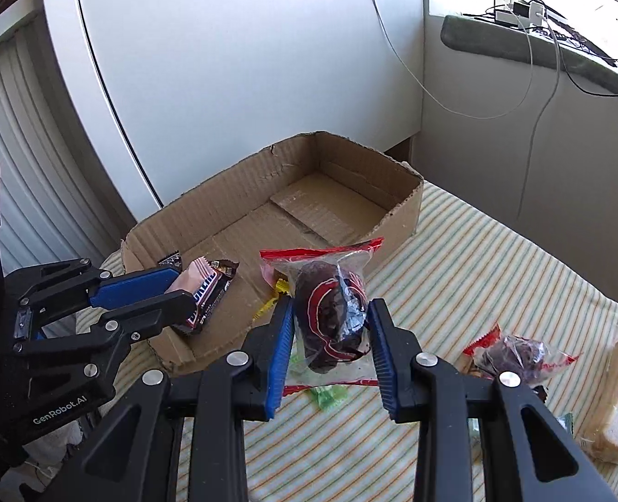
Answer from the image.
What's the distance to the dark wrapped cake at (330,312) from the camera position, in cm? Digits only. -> 10.4
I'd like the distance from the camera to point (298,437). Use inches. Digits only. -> 6.7
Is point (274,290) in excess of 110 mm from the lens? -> Yes.
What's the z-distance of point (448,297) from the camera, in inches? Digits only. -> 8.8
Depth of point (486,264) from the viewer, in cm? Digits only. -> 23.5
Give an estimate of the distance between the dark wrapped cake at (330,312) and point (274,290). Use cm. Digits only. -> 14.9
